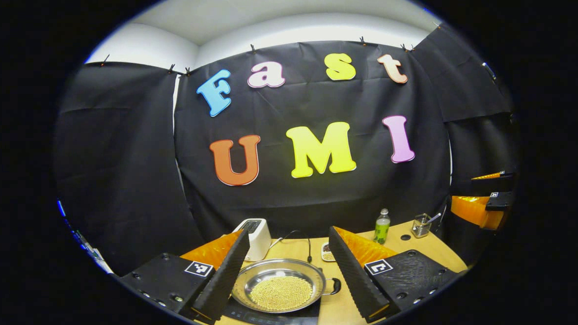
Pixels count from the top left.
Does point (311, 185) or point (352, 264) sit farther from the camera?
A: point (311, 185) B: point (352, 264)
A: point (311, 185)
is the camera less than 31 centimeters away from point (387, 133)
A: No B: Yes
A: No
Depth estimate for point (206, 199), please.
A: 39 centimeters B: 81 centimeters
B: 81 centimeters
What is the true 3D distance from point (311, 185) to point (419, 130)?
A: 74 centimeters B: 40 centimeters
A: 74 centimeters
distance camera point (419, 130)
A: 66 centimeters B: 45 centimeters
A: 66 centimeters
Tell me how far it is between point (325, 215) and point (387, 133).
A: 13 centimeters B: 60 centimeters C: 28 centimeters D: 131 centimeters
B: 60 centimeters
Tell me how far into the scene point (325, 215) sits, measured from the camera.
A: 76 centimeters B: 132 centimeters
A: 76 centimeters
